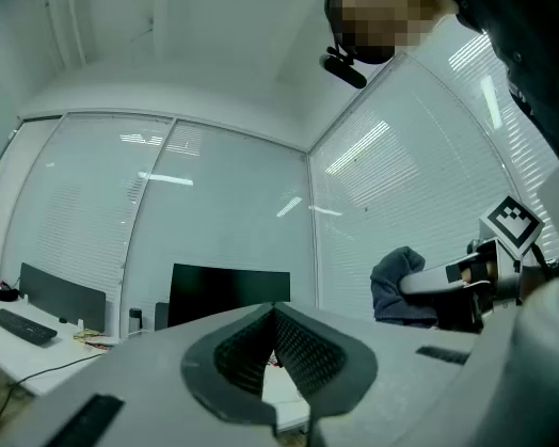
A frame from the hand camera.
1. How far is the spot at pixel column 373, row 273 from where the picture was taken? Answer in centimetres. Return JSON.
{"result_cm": 20.1}
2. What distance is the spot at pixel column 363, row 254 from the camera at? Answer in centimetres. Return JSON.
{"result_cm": 90.4}
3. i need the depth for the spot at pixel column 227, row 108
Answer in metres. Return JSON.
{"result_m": 1.405}
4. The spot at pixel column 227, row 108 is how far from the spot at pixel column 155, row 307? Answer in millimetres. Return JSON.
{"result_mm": 1825}
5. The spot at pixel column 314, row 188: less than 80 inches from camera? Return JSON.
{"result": true}
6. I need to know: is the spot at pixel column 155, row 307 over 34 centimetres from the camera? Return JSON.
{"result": true}
